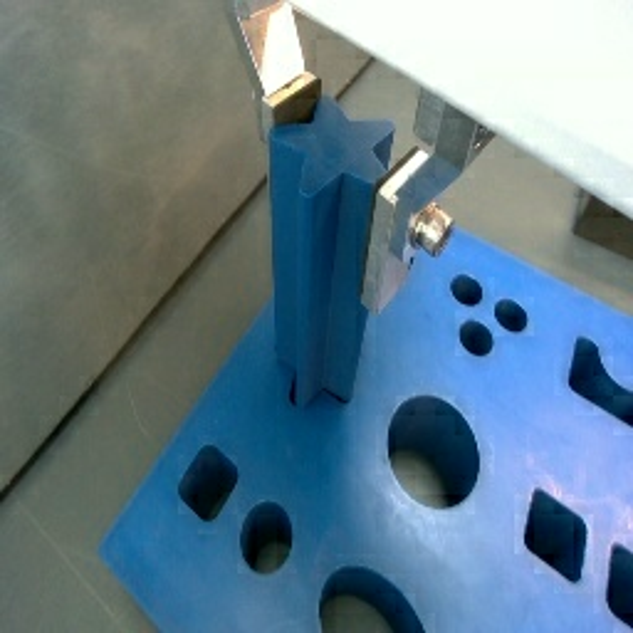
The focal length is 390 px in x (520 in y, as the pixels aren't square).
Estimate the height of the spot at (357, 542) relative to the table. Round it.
5 centimetres.

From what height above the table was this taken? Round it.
23 centimetres.

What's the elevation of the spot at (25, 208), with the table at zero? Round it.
7 centimetres.

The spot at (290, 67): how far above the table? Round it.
16 centimetres.

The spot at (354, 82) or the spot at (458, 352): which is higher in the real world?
The spot at (458, 352).

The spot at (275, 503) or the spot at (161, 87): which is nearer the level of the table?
The spot at (275, 503).

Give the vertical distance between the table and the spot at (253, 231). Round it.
0 centimetres.

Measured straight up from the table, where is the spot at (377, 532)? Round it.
5 centimetres.

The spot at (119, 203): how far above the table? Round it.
5 centimetres.

